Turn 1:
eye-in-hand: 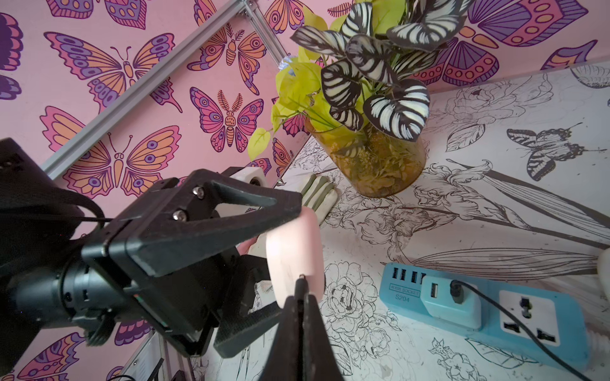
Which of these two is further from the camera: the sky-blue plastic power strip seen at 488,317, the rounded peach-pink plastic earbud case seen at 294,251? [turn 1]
The sky-blue plastic power strip

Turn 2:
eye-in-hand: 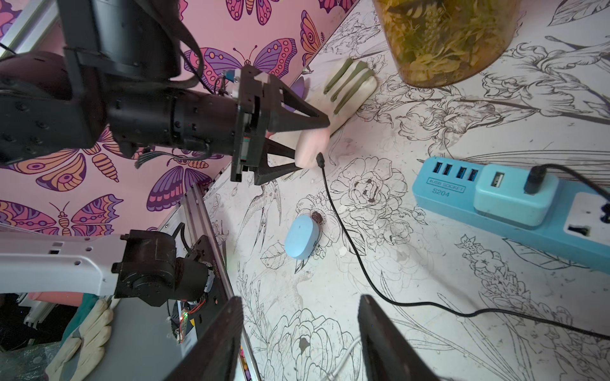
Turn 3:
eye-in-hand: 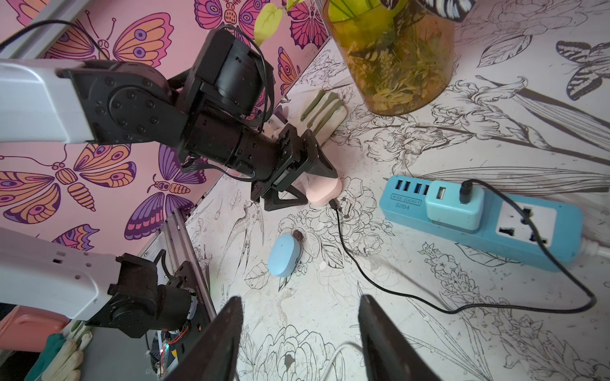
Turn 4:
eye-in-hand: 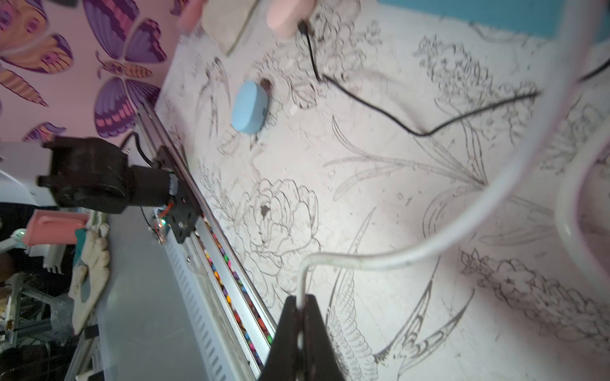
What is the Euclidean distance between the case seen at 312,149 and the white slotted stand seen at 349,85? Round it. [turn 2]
22 centimeters

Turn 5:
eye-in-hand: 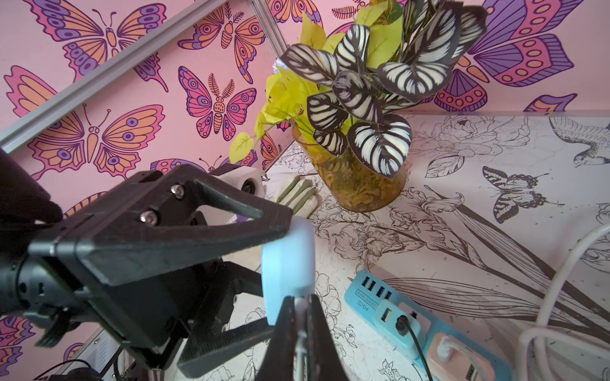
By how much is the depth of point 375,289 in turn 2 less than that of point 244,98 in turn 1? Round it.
41 centimeters

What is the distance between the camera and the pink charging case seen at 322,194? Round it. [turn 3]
33 centimeters

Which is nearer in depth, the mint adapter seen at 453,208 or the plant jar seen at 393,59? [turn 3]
The mint adapter

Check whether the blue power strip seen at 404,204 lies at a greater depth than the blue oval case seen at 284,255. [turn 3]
No

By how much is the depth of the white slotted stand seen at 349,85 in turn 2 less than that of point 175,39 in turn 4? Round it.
13 centimeters

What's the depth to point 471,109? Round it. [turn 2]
27 centimeters

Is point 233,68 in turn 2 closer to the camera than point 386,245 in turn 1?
No

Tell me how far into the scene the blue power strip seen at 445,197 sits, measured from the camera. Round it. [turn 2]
21 centimeters

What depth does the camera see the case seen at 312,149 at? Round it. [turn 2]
24 centimeters

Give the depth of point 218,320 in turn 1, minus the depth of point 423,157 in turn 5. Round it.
-26 centimeters

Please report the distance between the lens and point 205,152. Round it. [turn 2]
21 centimeters

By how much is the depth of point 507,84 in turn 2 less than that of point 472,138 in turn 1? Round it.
9 centimeters

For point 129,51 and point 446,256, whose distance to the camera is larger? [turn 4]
Point 129,51

